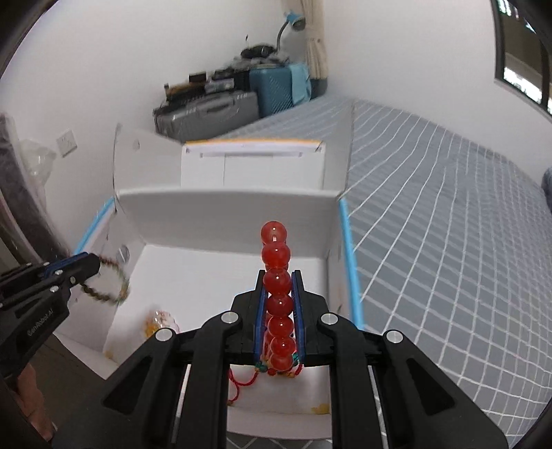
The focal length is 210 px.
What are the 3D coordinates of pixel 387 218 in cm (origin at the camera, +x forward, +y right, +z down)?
(39.2, 21.3, -1.4)

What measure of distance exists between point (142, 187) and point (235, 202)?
0.699 feet

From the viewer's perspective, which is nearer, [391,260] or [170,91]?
[391,260]

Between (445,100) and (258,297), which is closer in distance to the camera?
(258,297)

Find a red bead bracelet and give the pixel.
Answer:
(274, 254)

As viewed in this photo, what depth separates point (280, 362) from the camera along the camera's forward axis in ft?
0.333

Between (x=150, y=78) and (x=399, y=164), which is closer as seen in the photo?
(x=399, y=164)

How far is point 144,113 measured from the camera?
715 millimetres

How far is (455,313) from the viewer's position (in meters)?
0.225

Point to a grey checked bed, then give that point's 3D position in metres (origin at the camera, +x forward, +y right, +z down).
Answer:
(431, 225), at (0.378, 0.324, -0.001)

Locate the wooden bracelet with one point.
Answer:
[110, 297]

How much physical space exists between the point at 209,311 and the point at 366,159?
0.584 m

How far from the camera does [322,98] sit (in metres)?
1.025

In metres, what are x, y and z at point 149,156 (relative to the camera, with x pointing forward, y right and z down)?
(0.339, -0.258, -0.133)

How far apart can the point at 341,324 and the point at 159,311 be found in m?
0.278

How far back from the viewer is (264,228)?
112mm

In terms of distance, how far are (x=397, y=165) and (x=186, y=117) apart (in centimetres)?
75.9

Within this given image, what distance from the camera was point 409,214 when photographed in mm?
405

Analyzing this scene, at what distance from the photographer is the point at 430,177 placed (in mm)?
532

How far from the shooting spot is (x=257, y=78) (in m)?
0.831
